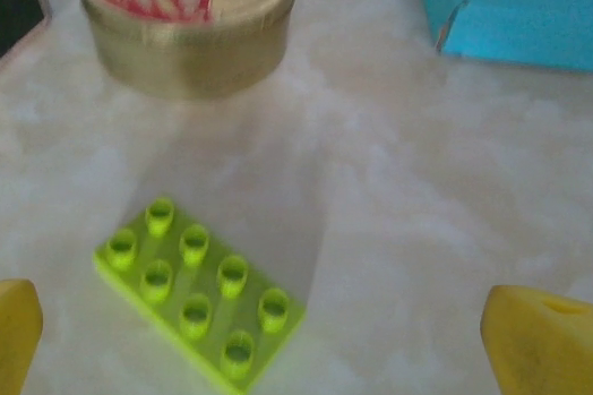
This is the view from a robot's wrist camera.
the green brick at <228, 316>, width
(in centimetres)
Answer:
3
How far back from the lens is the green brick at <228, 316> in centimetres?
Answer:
13
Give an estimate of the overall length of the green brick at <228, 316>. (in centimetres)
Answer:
6
